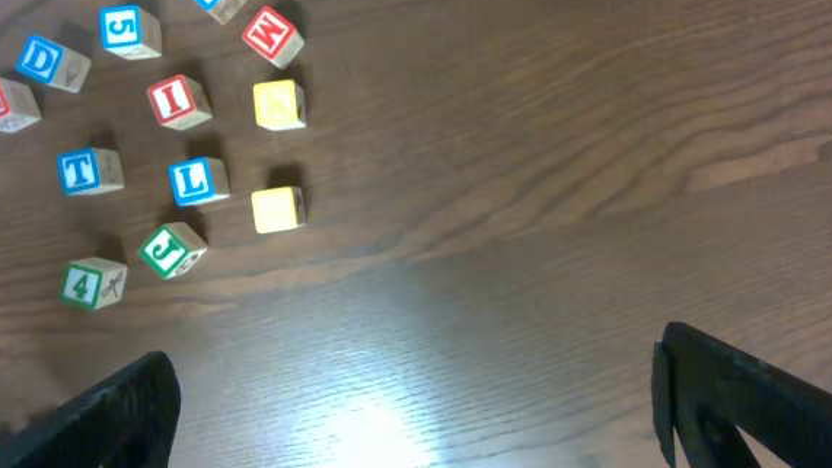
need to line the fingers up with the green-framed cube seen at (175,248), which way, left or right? Confirmed: left.
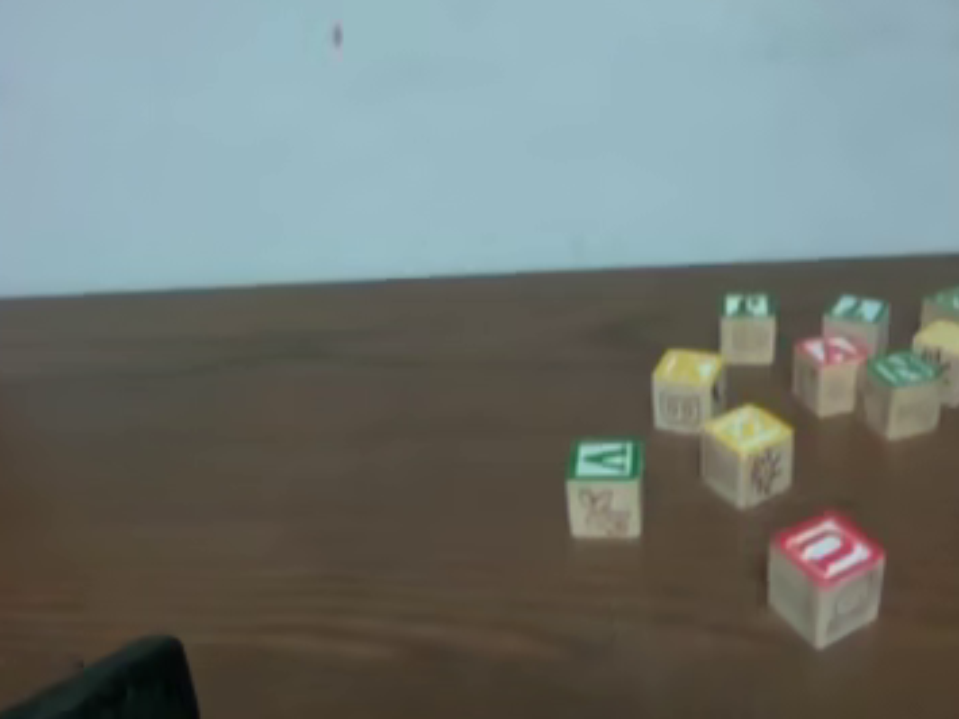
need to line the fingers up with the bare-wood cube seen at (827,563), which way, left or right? Confirmed: right.
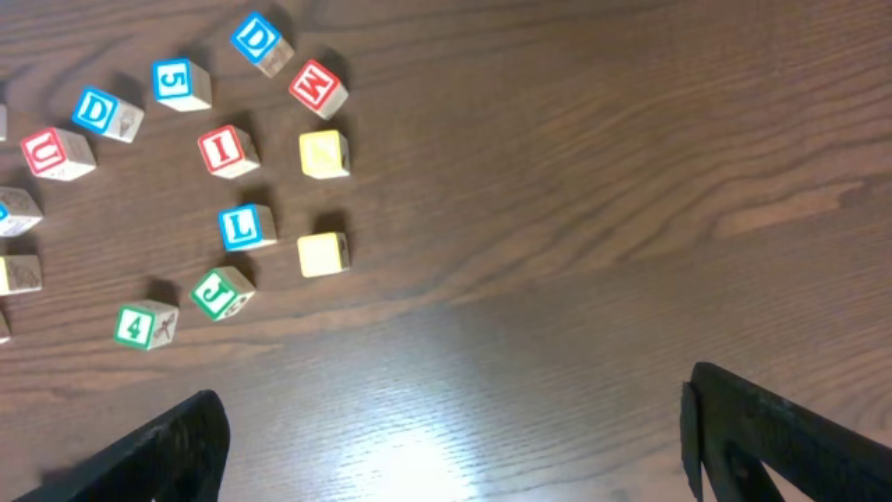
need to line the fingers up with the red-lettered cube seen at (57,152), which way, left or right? Confirmed: left.
